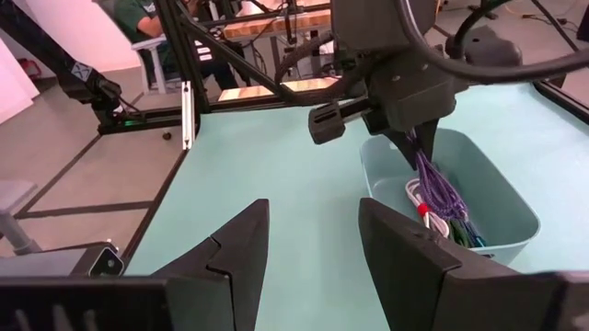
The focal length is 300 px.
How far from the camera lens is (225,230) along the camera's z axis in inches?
3.06

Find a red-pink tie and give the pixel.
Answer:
(419,199)

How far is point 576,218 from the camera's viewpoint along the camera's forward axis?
34.2 cm

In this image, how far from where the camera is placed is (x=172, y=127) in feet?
2.340

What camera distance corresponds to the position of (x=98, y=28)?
3.334m

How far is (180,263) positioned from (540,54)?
311.6cm

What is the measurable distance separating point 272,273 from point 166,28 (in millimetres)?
504

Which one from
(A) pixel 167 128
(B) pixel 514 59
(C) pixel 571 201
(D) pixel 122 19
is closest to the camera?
(B) pixel 514 59

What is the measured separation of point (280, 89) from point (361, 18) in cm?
49.3

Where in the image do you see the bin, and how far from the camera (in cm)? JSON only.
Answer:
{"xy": [515, 216], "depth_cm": 30.3}

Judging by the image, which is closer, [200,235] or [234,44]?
[200,235]

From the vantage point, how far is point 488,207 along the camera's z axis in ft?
1.137

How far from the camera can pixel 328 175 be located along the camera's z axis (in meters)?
0.473

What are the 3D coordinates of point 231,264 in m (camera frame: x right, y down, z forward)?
(-0.013, 0.021, 0.062)

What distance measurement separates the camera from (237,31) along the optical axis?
1.453 meters

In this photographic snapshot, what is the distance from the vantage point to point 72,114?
3.159m

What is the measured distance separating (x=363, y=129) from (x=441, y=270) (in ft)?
1.685

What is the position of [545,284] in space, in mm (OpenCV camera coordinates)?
(33, 16, 39)

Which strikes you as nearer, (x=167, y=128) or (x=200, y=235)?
(x=200, y=235)
